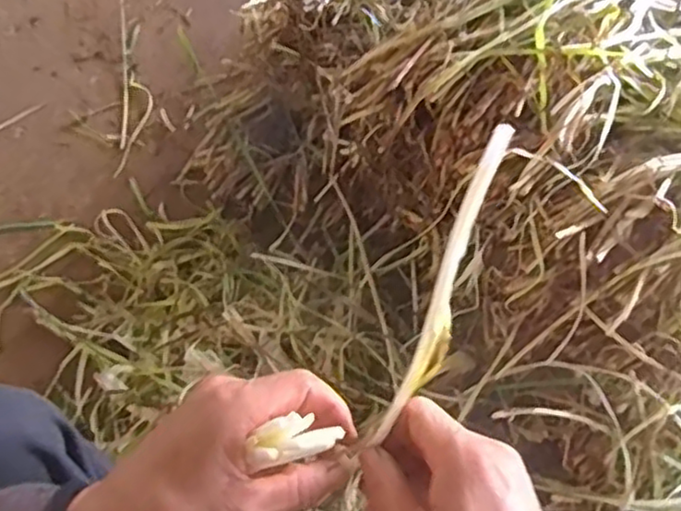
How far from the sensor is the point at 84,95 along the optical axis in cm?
103.8

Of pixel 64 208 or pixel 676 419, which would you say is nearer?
pixel 676 419

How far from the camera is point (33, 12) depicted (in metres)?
1.11

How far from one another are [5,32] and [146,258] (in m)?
0.48

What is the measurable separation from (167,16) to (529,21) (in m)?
0.66

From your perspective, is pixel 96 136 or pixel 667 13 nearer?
pixel 667 13

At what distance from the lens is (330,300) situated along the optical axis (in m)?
0.81

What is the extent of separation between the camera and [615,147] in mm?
655

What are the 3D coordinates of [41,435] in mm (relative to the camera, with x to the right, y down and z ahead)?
(-171, 103, 396)

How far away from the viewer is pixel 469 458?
0.31 metres

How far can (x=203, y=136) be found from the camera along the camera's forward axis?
99.3 cm

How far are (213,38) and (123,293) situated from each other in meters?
0.47

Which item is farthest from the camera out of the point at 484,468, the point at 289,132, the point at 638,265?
the point at 289,132

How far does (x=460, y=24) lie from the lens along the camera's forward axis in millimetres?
677

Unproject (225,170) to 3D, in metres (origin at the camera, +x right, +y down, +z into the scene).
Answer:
(-0.157, -0.116, 0.942)

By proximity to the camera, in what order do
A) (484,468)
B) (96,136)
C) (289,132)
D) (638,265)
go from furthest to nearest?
1. (96,136)
2. (289,132)
3. (638,265)
4. (484,468)

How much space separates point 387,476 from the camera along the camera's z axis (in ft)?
1.06

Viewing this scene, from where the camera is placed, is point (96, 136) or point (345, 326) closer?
point (345, 326)

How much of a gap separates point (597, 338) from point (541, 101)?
23.8 centimetres

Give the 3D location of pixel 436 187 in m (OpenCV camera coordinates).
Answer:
(0.099, -0.070, 0.713)

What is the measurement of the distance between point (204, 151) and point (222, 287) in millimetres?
228

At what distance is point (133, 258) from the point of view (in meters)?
0.92

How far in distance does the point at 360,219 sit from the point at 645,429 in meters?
0.40
